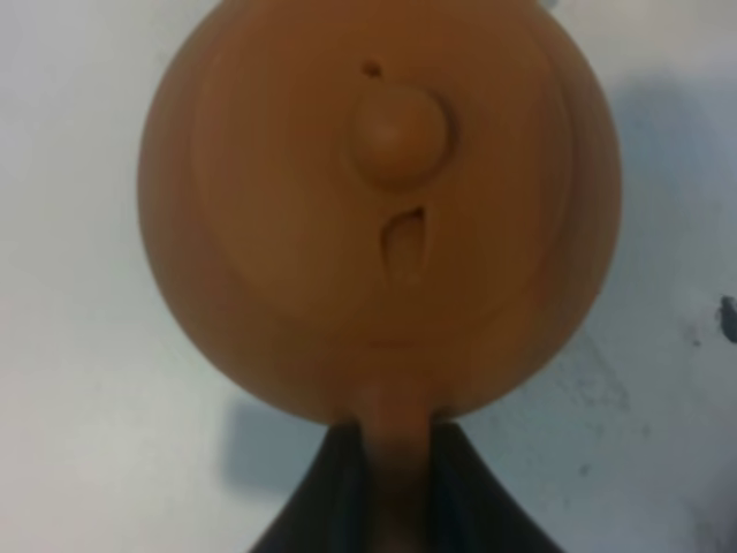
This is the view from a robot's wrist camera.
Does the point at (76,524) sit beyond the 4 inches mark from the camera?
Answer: yes
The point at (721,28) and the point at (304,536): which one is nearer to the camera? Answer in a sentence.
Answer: Comparing the point at (721,28) and the point at (304,536), the smaller distance from the camera belongs to the point at (304,536).
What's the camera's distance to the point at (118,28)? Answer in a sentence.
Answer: As far as I can tell, the point at (118,28) is 7.2 inches from the camera.
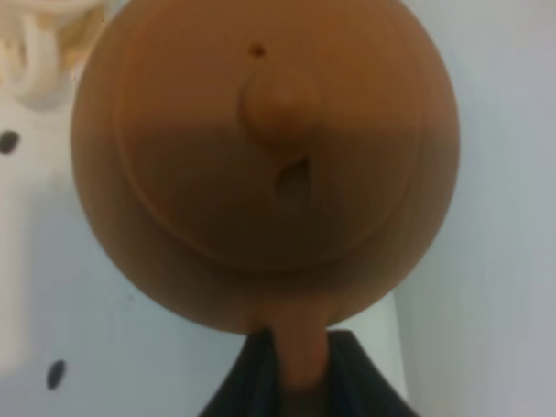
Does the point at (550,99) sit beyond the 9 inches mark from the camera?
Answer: yes
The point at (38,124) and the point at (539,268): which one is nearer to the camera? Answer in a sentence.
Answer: Comparing the point at (38,124) and the point at (539,268), the smaller distance from the camera belongs to the point at (38,124).
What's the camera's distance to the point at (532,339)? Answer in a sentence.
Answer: As far as I can tell, the point at (532,339) is 13.1 inches from the camera.
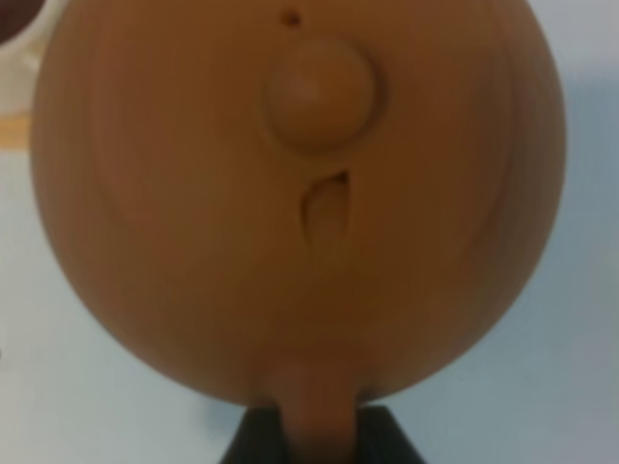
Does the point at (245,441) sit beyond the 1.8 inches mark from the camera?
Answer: yes
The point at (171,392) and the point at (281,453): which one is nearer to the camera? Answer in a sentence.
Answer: Comparing the point at (171,392) and the point at (281,453), the smaller distance from the camera belongs to the point at (281,453).
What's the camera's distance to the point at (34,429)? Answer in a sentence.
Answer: As far as I can tell, the point at (34,429) is 8.4 inches from the camera.
